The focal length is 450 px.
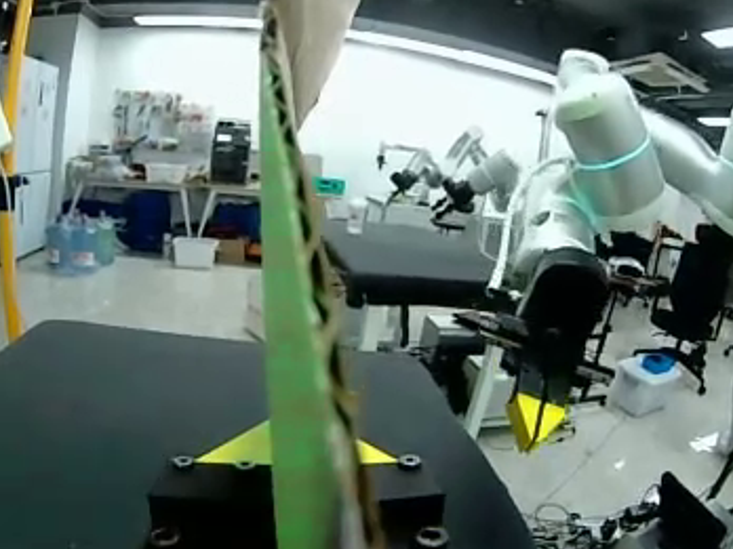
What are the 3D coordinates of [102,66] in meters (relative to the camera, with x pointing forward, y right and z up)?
(4.092, -3.002, 2.452)

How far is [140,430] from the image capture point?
0.432 m

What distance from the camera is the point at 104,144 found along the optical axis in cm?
426.4

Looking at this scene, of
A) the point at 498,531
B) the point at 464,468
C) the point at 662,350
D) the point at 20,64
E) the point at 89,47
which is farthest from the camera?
the point at 89,47

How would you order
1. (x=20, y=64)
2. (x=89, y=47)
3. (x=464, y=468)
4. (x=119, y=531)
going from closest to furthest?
(x=119, y=531)
(x=464, y=468)
(x=20, y=64)
(x=89, y=47)

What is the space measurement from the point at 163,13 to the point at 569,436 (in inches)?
207.33

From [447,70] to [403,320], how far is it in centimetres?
428.0

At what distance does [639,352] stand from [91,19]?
20.610 ft

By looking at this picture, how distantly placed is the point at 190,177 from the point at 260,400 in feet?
13.554

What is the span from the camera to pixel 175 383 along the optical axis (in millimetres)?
550

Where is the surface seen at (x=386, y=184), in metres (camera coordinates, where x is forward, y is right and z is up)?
(4.859, 0.233, 0.998)

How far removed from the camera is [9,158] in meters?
0.701

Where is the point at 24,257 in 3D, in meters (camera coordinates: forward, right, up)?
(3.275, -3.185, 0.132)

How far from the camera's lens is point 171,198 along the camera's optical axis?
418.0 centimetres

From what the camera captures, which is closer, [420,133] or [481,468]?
[481,468]

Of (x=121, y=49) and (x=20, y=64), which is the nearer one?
(x=20, y=64)

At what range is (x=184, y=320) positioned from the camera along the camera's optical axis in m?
2.677

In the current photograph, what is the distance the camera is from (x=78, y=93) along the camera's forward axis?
3804 millimetres

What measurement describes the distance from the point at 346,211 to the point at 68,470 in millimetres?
3986

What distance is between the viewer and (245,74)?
14.533 feet

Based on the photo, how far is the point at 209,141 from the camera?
449.4 cm

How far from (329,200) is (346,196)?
34.3cm

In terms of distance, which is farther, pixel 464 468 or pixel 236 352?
pixel 236 352
